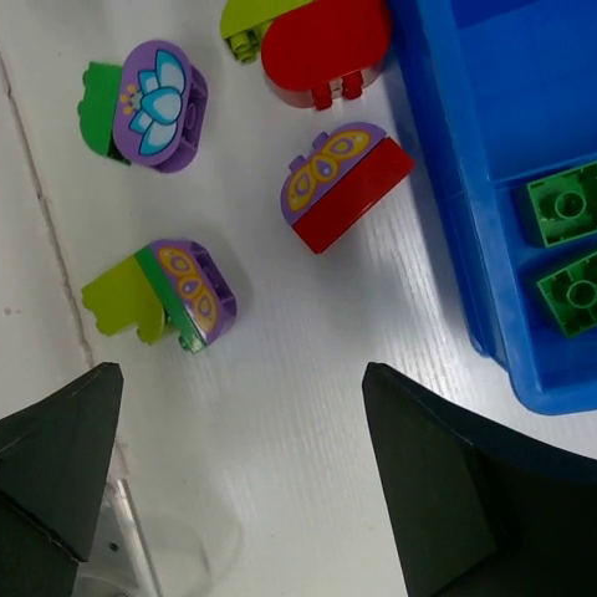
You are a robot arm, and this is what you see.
To tap the red lego at (x=356, y=164) on the edge nearest to the gripper, which edge should the gripper aim for, left or right as seen by the camera? -> left
With a dark bar growing down from the image's top, would the green plastic brick at (x=596, y=289) stay uncovered longer than the red lego at (x=356, y=164)? -> yes
If this photo were printed and then turned round through a half circle, which side would the blue tray at (x=524, y=86) be on, left or right? -> left
If this photo were turned upside down, which would then appear higher in it: the red lego at (x=356, y=164) or the green plastic brick at (x=596, y=289)? -> the green plastic brick
If I tell someone standing where the camera is to look left of the green plastic brick at (x=596, y=289) to find the red lego at (x=356, y=164), is that correct advice? -> yes
